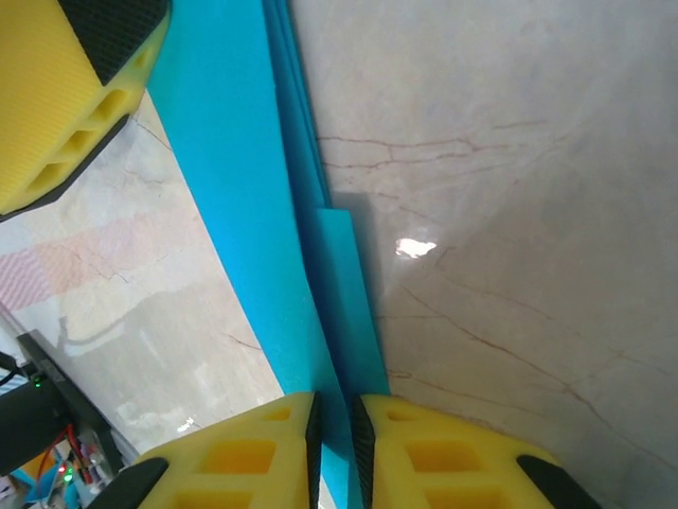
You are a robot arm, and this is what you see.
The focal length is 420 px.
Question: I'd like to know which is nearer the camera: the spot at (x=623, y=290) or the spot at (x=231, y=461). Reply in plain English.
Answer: The spot at (x=623, y=290), I think.

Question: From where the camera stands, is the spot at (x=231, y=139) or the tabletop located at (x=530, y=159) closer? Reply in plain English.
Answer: the tabletop located at (x=530, y=159)

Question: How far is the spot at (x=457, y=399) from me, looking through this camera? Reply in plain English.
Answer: It's 73 millimeters away.

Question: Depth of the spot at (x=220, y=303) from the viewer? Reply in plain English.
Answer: Somewhere near 119 millimeters.

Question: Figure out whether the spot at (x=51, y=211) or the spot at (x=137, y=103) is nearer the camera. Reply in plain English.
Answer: The spot at (x=137, y=103), it seems.

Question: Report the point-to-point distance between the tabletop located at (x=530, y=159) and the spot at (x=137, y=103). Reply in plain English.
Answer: My estimate is 95 millimeters.

